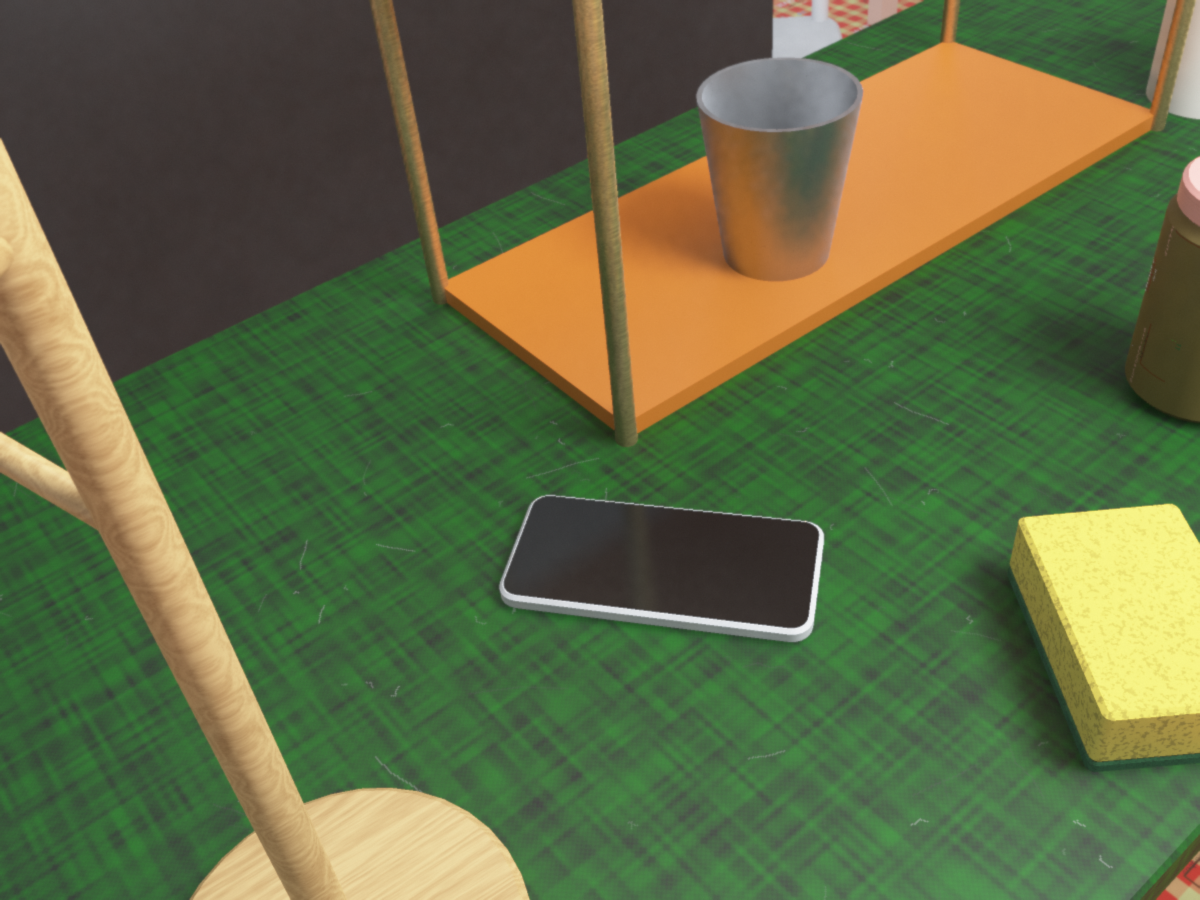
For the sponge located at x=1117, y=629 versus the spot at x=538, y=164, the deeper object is the spot at x=538, y=164.
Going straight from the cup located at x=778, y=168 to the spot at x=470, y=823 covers 375 mm.
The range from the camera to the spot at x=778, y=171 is 637 mm.
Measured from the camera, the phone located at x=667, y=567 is 540 mm away.
